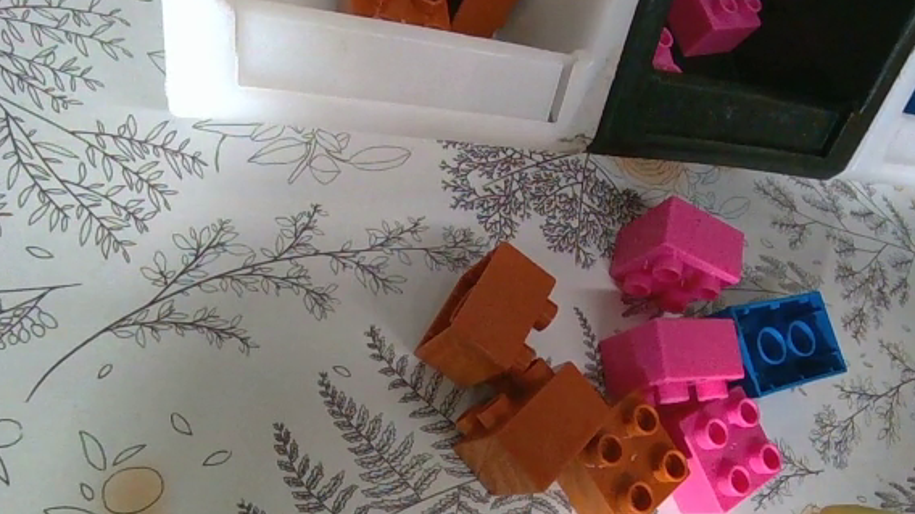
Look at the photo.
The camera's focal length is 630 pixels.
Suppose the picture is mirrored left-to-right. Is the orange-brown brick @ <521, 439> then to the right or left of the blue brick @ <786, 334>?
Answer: right
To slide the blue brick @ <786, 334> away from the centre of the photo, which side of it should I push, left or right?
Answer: left
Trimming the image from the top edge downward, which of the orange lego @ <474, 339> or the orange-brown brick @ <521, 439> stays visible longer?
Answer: the orange-brown brick
